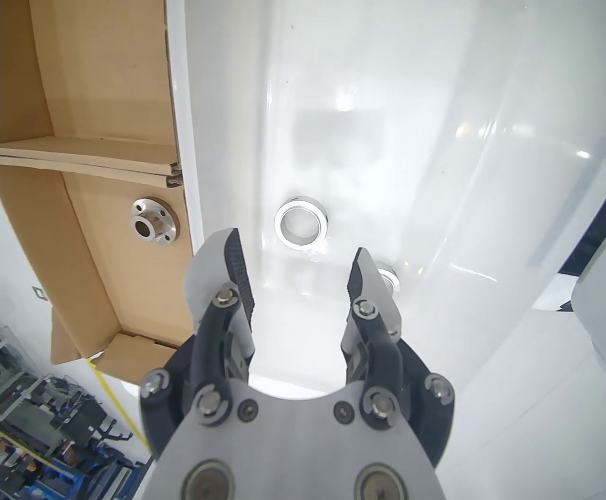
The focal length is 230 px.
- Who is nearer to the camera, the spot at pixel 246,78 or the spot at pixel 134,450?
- the spot at pixel 246,78
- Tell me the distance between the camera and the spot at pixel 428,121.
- ~16.1 centimetres
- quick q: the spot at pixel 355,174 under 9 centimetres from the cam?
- no
